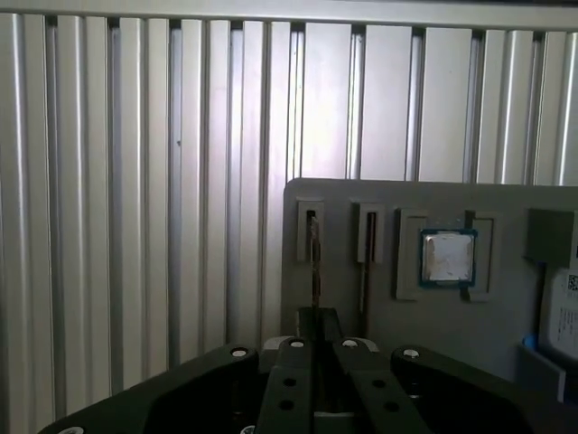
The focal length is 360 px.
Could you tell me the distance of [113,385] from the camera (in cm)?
24.7

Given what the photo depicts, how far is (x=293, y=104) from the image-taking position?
0.232m

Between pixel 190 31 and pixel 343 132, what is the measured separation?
118 millimetres

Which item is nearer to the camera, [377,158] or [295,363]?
[295,363]

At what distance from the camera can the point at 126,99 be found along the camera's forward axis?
9.08 inches

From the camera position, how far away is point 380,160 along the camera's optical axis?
0.234 metres

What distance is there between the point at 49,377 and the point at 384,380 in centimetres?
25.5

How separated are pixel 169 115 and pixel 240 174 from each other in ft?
0.199

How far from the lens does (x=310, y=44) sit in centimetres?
22.9

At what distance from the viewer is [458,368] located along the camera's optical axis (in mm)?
102

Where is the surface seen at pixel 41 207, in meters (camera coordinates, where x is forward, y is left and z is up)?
(0.236, 0.166, 0.009)

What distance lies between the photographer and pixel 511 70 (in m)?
0.231

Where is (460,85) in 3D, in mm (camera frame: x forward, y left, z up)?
(231, -111, 89)

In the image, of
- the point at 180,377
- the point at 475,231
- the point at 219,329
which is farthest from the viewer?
the point at 219,329

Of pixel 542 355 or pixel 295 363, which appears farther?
pixel 542 355

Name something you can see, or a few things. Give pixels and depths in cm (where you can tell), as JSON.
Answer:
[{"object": "processor chip", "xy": [446, 257], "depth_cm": 21.9}, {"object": "ram", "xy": [313, 257]}]

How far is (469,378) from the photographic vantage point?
9.7cm

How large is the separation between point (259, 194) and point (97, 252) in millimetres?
116
